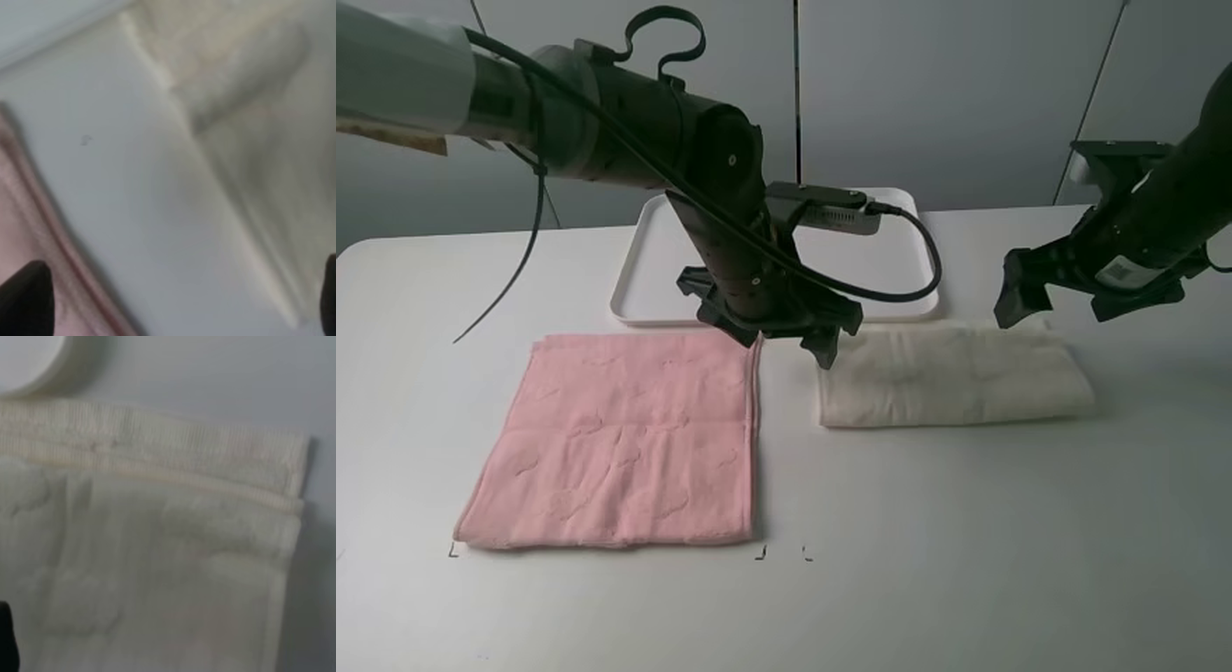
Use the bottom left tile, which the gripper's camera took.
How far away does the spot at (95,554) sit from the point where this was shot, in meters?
0.196 meters
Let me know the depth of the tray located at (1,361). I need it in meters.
0.212 meters
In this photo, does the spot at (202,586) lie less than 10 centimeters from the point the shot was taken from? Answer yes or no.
no
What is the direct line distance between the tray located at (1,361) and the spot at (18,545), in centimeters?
9.2 centimeters
